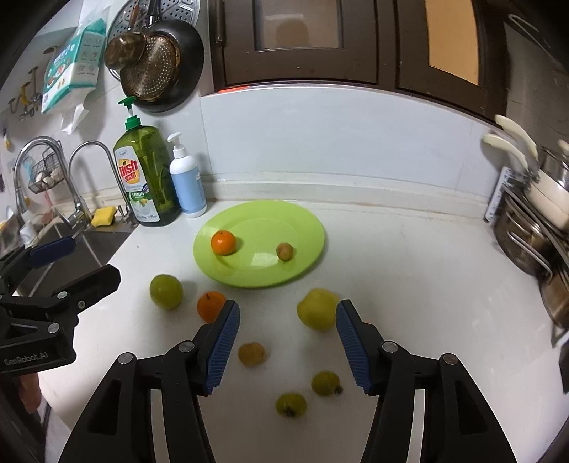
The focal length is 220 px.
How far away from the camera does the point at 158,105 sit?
0.341 meters

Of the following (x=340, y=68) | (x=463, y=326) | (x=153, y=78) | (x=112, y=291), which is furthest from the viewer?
(x=340, y=68)

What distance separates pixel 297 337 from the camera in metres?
0.243

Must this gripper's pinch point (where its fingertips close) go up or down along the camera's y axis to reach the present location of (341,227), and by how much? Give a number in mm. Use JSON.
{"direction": "up", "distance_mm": 68}

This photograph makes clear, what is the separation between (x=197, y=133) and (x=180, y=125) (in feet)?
0.158

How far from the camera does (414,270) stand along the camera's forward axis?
31.2 cm

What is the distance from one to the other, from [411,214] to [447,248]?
0.394 feet

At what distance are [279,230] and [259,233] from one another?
0.121 ft

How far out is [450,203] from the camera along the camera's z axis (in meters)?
0.415

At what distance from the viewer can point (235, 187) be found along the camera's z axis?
0.476 metres

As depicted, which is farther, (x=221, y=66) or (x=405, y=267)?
(x=221, y=66)

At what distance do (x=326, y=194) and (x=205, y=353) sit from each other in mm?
432

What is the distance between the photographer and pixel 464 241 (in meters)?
0.358

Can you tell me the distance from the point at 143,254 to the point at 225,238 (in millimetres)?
193

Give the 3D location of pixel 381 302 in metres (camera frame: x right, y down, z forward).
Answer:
(0.128, 0.079, 0.274)

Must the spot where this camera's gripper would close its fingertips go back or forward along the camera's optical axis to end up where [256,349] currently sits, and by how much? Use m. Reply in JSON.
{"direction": "forward", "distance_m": 0.083}

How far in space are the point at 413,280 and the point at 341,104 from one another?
0.335 metres

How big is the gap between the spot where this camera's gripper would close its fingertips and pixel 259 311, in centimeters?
15.6

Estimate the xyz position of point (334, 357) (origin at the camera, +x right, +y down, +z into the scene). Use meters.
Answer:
(0.053, 0.128, 0.221)

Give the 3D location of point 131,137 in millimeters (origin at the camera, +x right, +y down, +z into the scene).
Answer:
(-299, -205, 305)

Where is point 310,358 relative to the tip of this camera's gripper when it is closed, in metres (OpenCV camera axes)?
(0.025, 0.091, 0.093)

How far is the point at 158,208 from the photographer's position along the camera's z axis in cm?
40.1

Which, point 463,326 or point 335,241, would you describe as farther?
point 335,241

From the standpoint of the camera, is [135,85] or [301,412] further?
[135,85]

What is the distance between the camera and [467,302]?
25.2 cm

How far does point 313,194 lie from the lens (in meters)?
0.464

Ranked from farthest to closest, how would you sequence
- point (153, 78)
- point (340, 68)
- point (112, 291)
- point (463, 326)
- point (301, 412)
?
point (340, 68) > point (153, 78) > point (463, 326) > point (301, 412) > point (112, 291)
